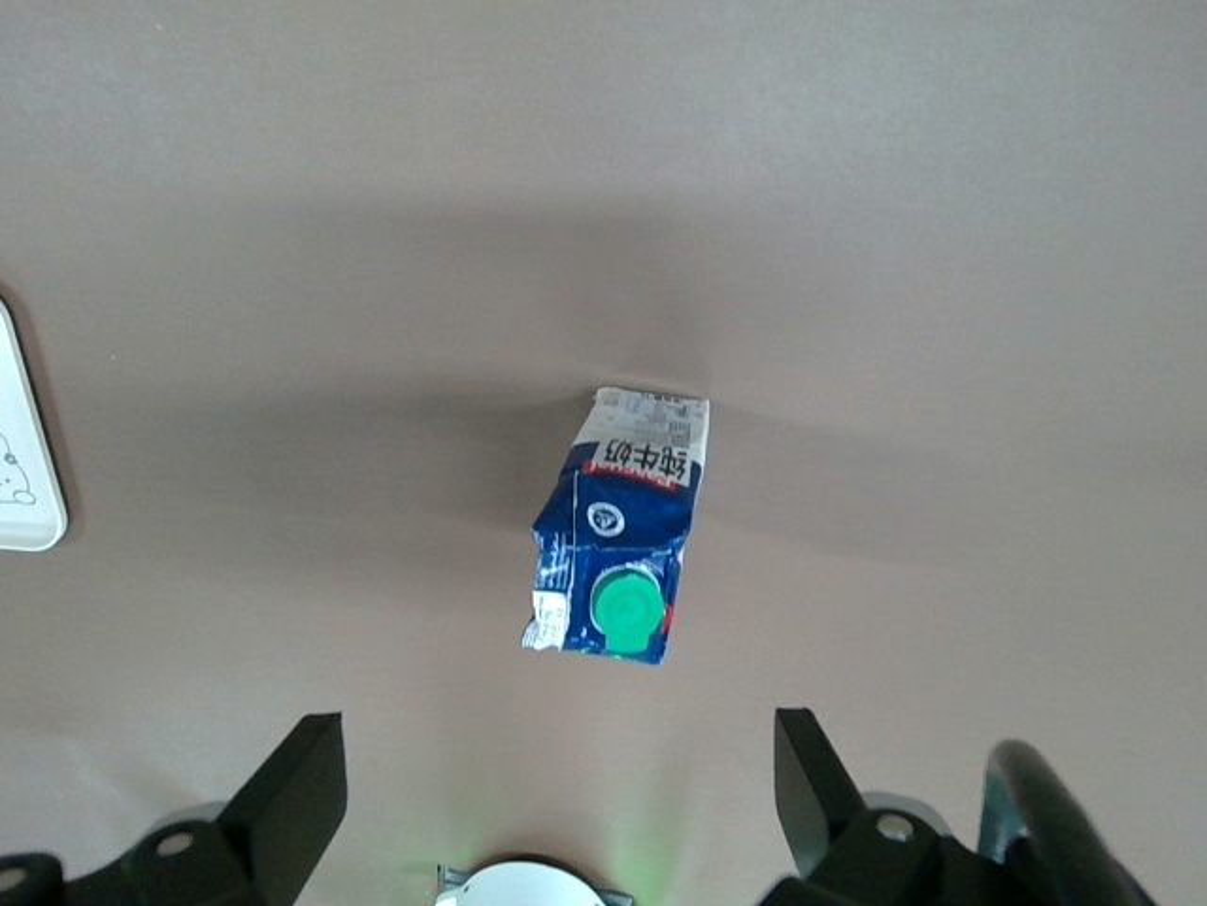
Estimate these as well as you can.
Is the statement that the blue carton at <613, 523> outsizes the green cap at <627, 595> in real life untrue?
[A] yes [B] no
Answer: B
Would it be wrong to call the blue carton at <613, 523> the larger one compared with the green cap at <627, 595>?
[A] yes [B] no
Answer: B
